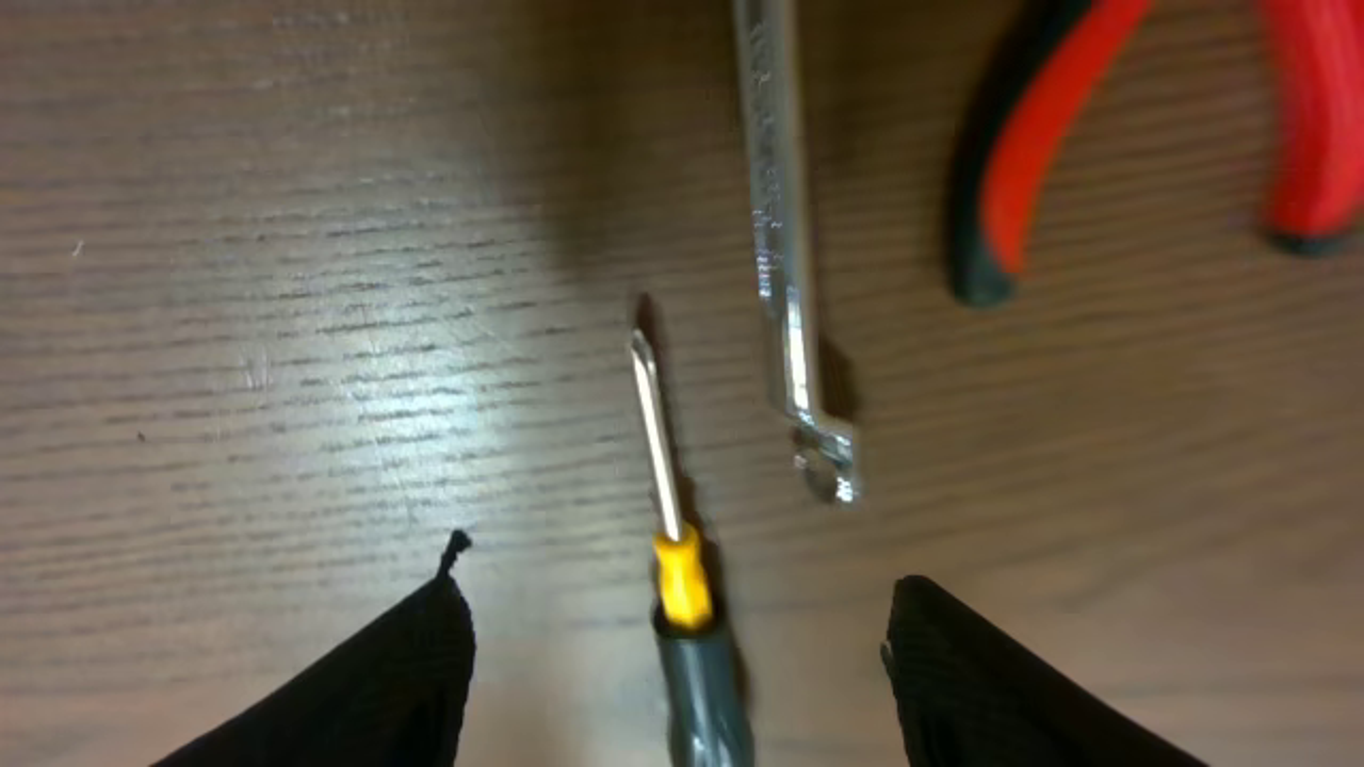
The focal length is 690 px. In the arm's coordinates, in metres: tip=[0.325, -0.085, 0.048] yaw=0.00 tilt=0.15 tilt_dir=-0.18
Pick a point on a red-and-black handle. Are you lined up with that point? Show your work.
Red-and-black handle: pixel (1077, 30)
Spot straight below the gripper: (634, 418)
Error right in the image ≈ 0.073 m
Error up in the image ≈ 0.075 m
Image right, in the arm's axes = (cos(yaw), sin(yaw)) = (cos(0.00), sin(0.00)) = (1.000, 0.000)
Image up, in the arm's axes = (-sin(yaw), cos(yaw)) = (0.000, 1.000)
Move = error right * image right + error up * image up = 0.073 * (1.000, 0.000) + 0.075 * (0.000, 1.000) = (0.073, 0.075) m
Target = tip + move = (0.325, -0.085) + (0.073, 0.075) = (0.398, -0.010) m
Length of the move = sqrt(0.073^2 + 0.075^2) = 0.105 m
Lined up (within 0.02 m)? 0.105 >= 0.02, so no
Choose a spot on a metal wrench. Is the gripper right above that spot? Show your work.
Metal wrench: pixel (825, 469)
Spot straight below the gripper: (634, 418)
Error right in the image ≈ 0.040 m
Error up in the image ≈ -0.011 m
Image right, in the arm's axes = (cos(yaw), sin(yaw)) = (cos(0.00), sin(0.00)) = (1.000, 0.000)
Image up, in the arm's axes = (-sin(yaw), cos(yaw)) = (0.000, 1.000)
Move = error right * image right + error up * image up = 0.040 * (1.000, 0.000) + (-0.011) * (0.000, 1.000) = (0.040, -0.011) m
Target = tip + move = (0.325, -0.085) + (0.040, -0.011) = (0.365, -0.096) m
Length of the move = sqrt(0.040^2 + (-0.011)^2) = 0.041 m
Lined up (within 0.02 m)? 0.041 >= 0.02, so no
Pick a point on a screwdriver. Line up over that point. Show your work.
Screwdriver: pixel (708, 721)
Spot straight below the gripper: (634, 418)
Error right in the image ≈ 0.015 m
Error up in the image ≈ -0.084 m
Image right, in the arm's axes = (cos(yaw), sin(yaw)) = (cos(0.00), sin(0.00)) = (1.000, 0.000)
Image up, in the arm's axes = (-sin(yaw), cos(yaw)) = (0.000, 1.000)
Move = error right * image right + error up * image up = 0.015 * (1.000, 0.000) + (-0.084) * (0.000, 1.000) = (0.015, -0.084) m
Target = tip + move = (0.325, -0.085) + (0.015, -0.084) = (0.340, -0.169) m
Length of the move = sqrt(0.015^2 + (-0.084)^2) = 0.085 m
Already lined up (within 0.02 m)? 0.085 >= 0.02, so no
